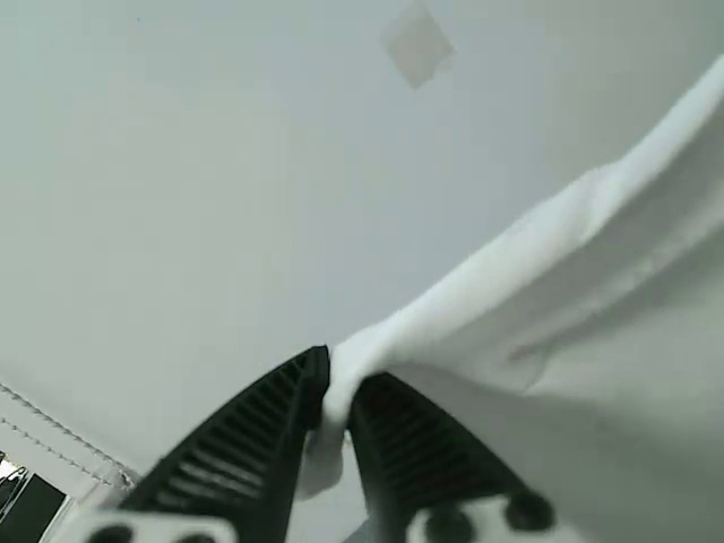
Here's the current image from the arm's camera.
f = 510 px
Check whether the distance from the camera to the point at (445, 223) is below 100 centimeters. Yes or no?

Yes.

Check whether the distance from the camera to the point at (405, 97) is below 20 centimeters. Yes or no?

No.

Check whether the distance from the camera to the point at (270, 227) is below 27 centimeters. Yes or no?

No.

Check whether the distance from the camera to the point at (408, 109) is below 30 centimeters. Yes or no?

No.

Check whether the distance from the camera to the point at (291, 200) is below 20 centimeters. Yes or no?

No.

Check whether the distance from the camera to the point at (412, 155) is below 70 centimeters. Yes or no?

Yes.

